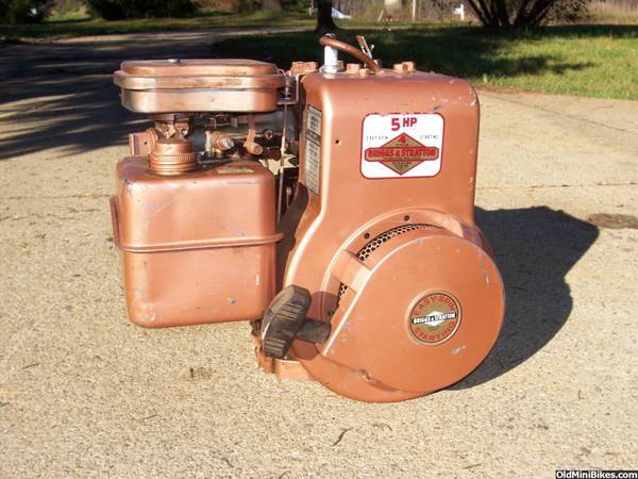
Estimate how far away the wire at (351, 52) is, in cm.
68.5
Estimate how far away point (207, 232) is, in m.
0.644
